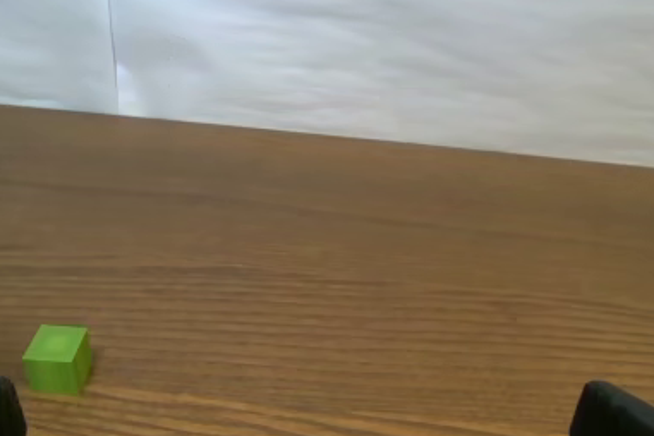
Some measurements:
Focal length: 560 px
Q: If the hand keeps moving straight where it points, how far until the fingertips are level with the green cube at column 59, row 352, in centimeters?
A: 15.9 cm in the pointing direction.
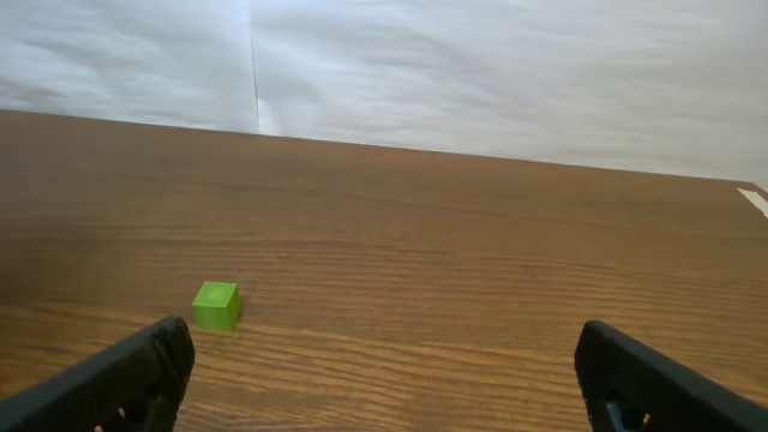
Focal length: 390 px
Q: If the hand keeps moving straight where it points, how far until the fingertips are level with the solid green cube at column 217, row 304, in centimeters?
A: 15.5 cm in the pointing direction.
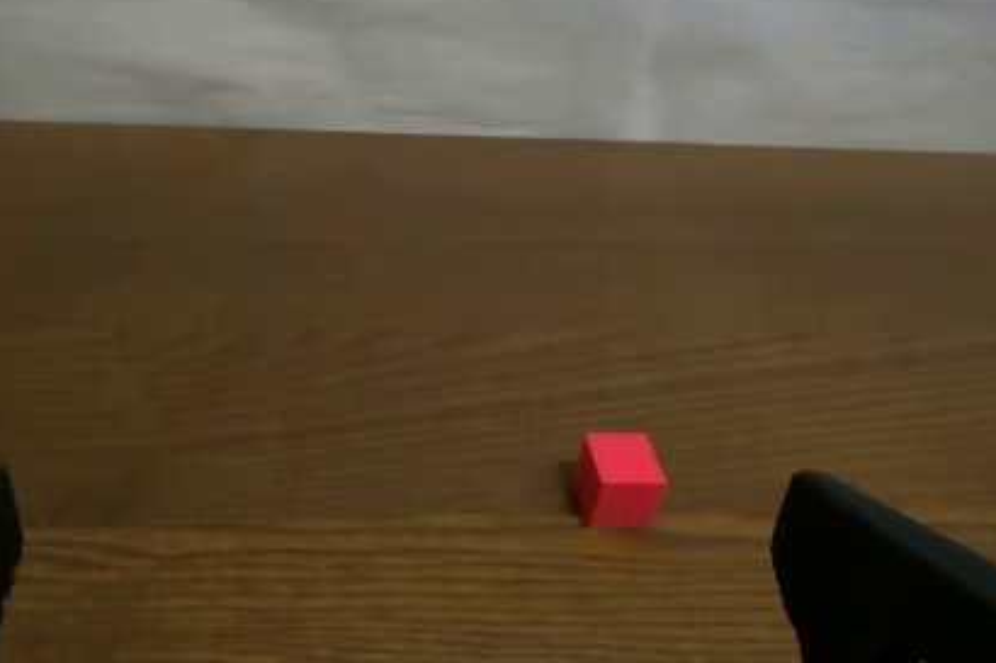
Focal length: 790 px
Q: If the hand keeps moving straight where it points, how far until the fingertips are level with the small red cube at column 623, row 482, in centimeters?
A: 16.4 cm in the pointing direction.
